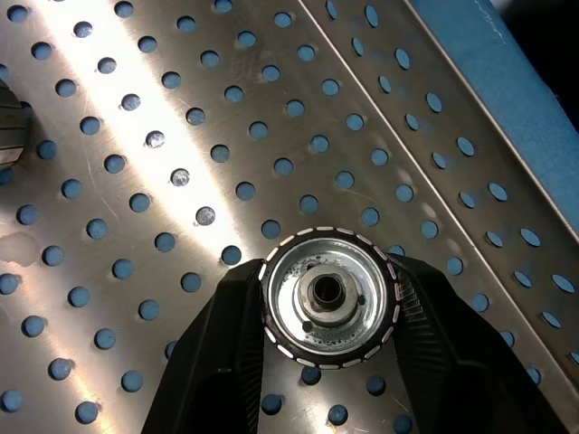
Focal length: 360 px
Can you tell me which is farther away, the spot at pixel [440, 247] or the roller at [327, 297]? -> The spot at pixel [440, 247]
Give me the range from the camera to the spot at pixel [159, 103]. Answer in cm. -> 12.8 centimeters
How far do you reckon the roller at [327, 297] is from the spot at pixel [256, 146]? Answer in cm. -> 6.5 centimeters
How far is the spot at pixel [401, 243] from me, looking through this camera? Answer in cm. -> 12.8 centimeters
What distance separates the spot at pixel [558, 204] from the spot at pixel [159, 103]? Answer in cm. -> 15.1 centimeters
